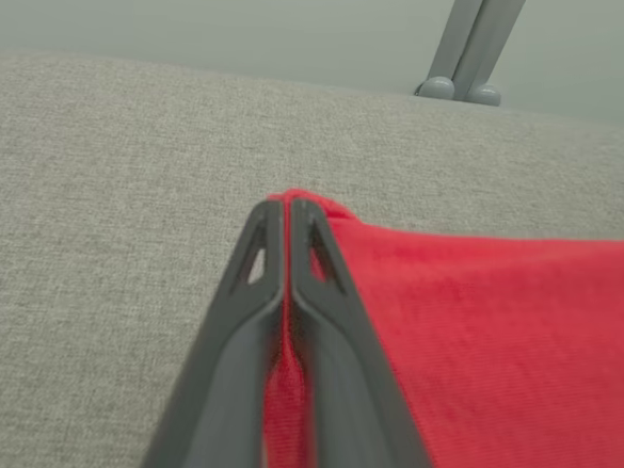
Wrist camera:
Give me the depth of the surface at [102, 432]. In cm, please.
I'd estimate 13.9 centimeters.
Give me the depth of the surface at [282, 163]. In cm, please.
I'd estimate 23.3 centimeters.
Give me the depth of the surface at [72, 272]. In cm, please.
I'd estimate 17.1 centimeters.
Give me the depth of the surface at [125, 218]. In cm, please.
I'd estimate 19.3 centimeters.
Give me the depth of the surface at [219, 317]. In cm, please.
I'd estimate 7.7 centimeters.
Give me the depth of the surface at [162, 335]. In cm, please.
I'd estimate 16.2 centimeters.
